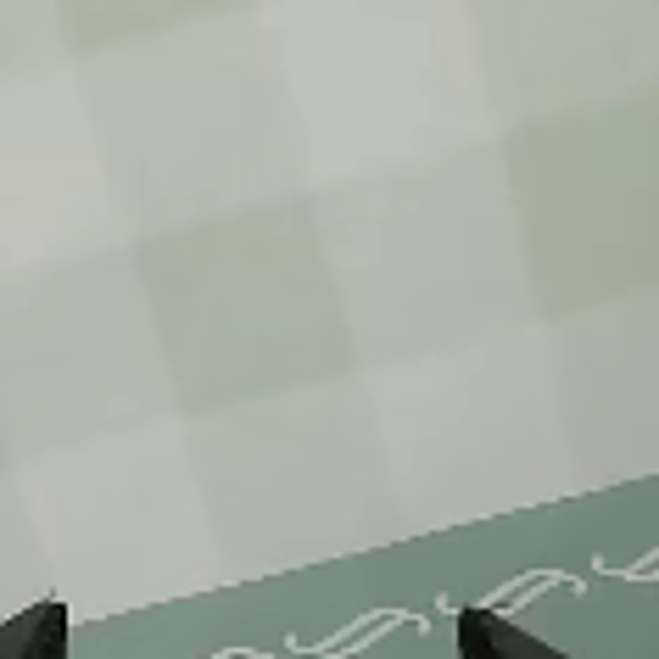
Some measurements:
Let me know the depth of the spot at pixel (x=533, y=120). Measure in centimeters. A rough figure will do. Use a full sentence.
Measured from the camera, the spot at pixel (x=533, y=120) is 27 cm away.
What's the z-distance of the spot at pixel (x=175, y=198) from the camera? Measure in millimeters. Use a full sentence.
The spot at pixel (x=175, y=198) is at a depth of 274 mm.
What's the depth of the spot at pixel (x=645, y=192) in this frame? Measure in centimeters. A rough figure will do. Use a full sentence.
The estimated depth of the spot at pixel (x=645, y=192) from the camera is 27 cm.
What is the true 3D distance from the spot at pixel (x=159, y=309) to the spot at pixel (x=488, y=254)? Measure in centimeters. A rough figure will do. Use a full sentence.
Between the spot at pixel (x=159, y=309) and the spot at pixel (x=488, y=254), the distance is 7 cm.
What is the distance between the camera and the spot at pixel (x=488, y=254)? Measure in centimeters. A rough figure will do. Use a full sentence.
In this image, the depth of the spot at pixel (x=488, y=254) is roughly 28 cm.
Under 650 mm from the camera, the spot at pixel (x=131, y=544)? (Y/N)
Y
